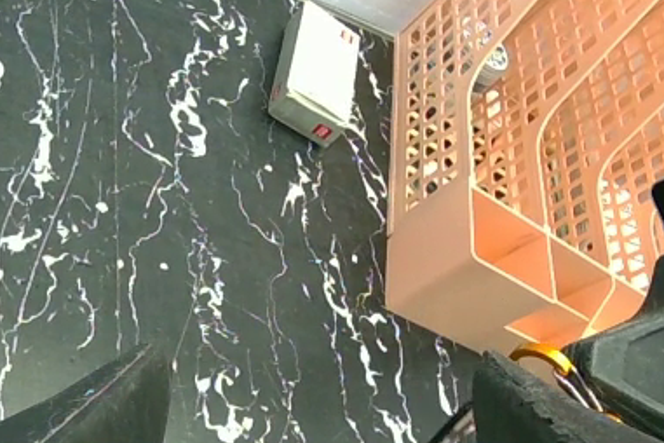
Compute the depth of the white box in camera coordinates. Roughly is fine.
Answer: about 51 centimetres
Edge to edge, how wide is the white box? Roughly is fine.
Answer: about 6 centimetres
